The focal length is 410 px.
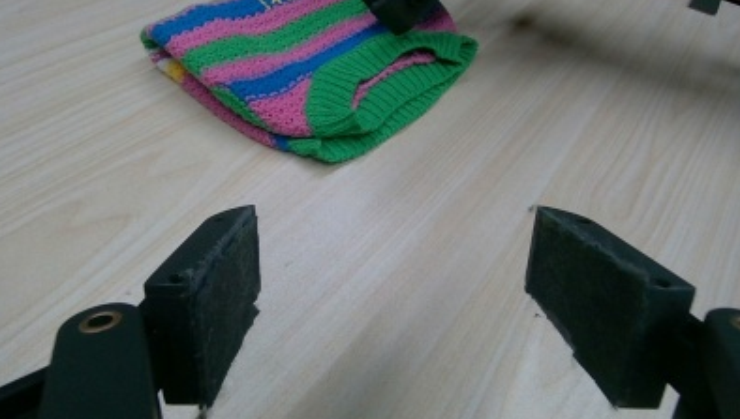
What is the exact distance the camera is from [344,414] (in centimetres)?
13.6

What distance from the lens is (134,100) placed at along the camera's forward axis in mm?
212

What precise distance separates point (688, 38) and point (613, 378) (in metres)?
0.342

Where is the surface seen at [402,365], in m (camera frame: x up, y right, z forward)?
(-0.056, 0.012, 0.147)

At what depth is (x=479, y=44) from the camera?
0.906 ft

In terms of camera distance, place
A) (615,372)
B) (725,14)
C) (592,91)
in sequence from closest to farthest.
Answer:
(615,372) → (592,91) → (725,14)

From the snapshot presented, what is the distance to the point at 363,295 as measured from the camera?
16.1 centimetres

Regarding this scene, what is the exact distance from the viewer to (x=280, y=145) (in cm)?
19.7

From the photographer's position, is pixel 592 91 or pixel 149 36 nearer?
pixel 149 36

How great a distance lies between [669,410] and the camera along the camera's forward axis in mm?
136

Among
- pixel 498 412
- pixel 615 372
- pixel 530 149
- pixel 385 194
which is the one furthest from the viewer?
pixel 530 149

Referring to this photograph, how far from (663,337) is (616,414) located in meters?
0.098

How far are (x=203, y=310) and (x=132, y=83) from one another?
7.93 inches

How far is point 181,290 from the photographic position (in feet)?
0.211

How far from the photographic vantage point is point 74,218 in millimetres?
167

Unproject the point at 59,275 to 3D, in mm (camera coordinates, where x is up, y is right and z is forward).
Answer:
(-25, -119, 152)

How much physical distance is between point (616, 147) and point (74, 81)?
30.0 cm

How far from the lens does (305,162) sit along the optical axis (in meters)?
0.199

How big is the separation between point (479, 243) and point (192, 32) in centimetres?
17.8

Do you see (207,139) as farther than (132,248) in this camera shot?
Yes

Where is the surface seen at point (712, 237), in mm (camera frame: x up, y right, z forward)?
(-13, 163, 197)

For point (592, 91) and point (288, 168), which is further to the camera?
point (592, 91)

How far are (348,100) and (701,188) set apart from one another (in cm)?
18.9
